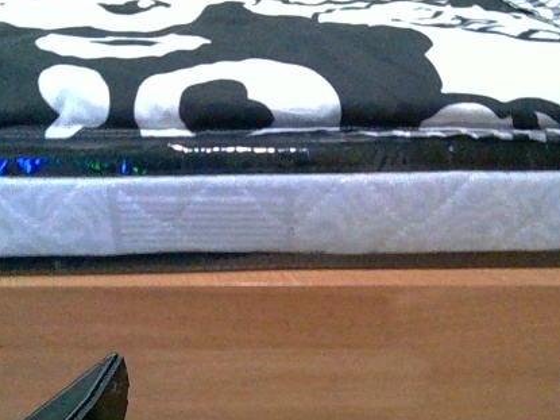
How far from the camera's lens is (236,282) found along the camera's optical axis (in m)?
0.311

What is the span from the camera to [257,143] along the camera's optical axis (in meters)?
0.307

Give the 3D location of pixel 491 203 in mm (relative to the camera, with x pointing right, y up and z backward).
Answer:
(125, 4, -314)

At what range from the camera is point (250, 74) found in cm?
33.4

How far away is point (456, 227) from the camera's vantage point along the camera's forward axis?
0.320 meters

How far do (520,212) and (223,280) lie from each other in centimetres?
18.1

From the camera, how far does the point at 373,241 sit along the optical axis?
0.324 m

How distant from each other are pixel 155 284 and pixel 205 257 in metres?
0.034

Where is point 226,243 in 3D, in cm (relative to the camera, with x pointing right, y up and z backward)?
(-3.2, -2.0, -32.2)

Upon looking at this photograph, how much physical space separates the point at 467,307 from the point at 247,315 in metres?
0.132

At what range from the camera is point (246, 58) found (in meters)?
0.356

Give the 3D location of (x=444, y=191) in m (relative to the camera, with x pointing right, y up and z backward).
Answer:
(0.096, 0.011, -0.311)

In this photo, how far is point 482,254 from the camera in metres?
0.324

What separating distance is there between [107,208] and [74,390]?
0.780 feet

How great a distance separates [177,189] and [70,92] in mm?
87

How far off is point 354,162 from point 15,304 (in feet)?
0.707

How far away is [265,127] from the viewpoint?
1.048ft

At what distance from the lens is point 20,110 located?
1.050ft
